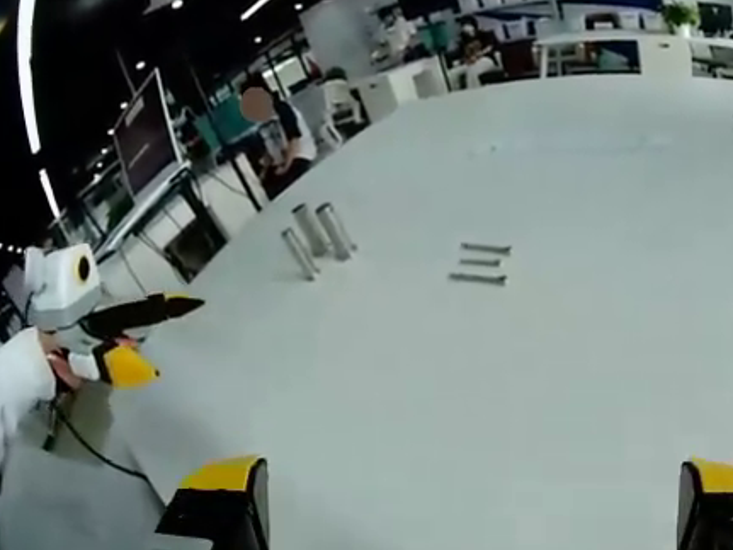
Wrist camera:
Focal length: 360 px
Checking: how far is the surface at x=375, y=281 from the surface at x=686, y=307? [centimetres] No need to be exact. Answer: 27 centimetres
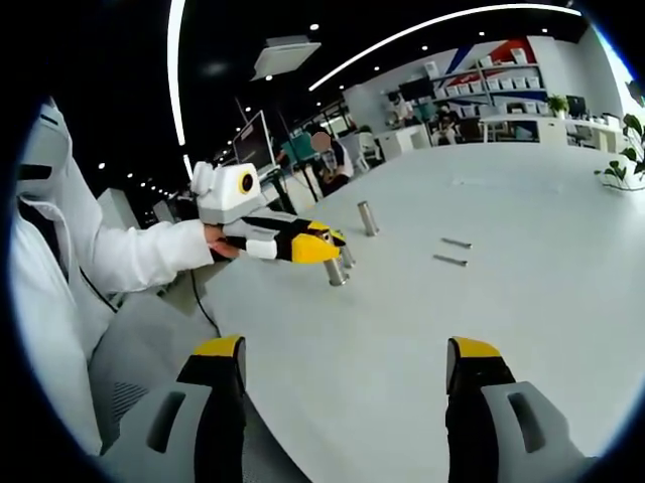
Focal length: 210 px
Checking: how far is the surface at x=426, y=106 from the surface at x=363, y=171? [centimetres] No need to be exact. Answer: 233 centimetres
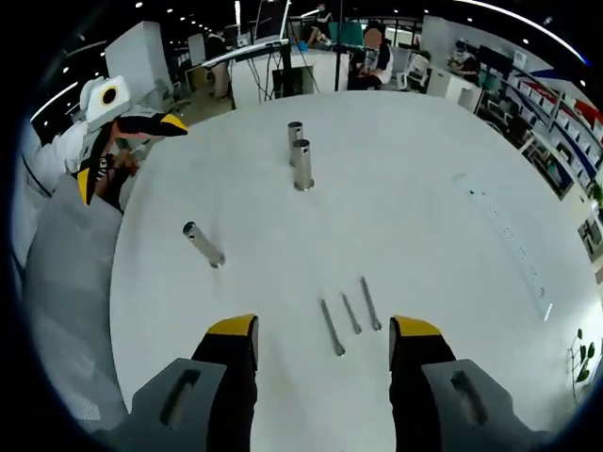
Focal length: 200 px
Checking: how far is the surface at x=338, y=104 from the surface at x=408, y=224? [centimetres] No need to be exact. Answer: 38 centimetres
